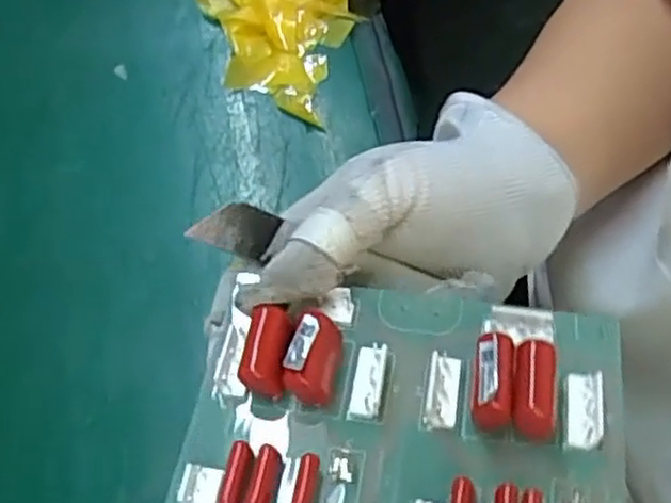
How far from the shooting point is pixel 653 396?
0.289 meters

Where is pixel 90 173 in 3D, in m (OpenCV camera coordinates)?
(-0.136, -0.045, 0.428)

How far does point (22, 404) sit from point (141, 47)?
21.0 cm

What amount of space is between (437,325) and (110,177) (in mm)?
259

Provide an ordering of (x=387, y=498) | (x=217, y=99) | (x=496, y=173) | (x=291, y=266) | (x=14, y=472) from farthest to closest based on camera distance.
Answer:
(x=217, y=99) → (x=14, y=472) → (x=496, y=173) → (x=291, y=266) → (x=387, y=498)

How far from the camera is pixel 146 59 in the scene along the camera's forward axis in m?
0.447

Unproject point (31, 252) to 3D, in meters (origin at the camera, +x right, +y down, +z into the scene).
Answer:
(-0.163, -0.001, 0.417)

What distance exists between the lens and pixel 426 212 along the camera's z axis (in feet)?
0.788

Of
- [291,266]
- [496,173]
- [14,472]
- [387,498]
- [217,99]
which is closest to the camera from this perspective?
[387,498]

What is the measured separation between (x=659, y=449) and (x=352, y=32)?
0.929 ft

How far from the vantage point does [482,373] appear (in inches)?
7.87

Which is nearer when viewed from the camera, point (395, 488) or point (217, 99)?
point (395, 488)

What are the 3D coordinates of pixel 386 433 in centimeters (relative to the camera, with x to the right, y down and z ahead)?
(1.4, 4.9, 21.0)

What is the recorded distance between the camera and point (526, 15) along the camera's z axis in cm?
152.2

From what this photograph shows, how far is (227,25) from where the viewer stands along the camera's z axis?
44.1cm

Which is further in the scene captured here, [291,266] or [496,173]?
[496,173]

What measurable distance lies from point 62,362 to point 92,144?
0.124 m

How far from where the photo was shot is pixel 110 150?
430mm

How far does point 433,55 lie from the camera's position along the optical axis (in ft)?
5.038

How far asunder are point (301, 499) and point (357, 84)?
28.9 cm

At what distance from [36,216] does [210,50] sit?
13.8cm

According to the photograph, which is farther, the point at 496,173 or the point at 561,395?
the point at 496,173

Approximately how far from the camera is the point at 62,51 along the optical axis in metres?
0.457
